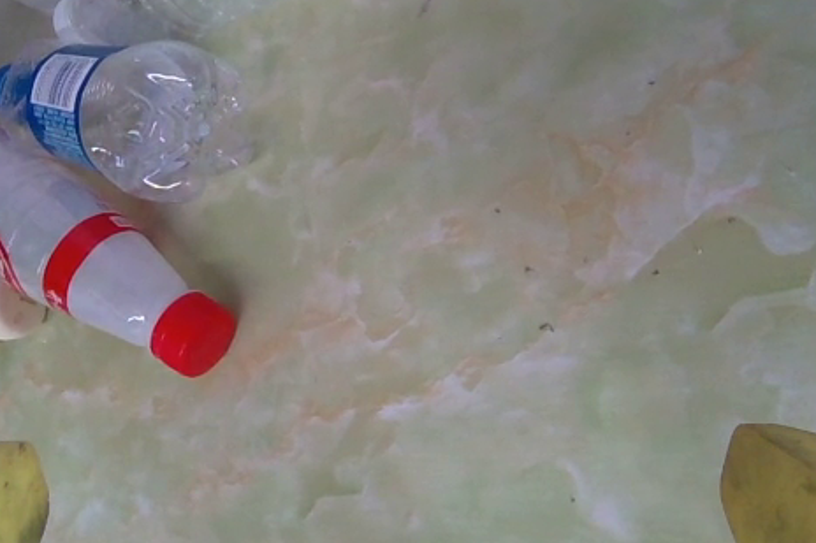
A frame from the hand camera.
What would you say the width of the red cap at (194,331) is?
I'd say 2.9 cm.
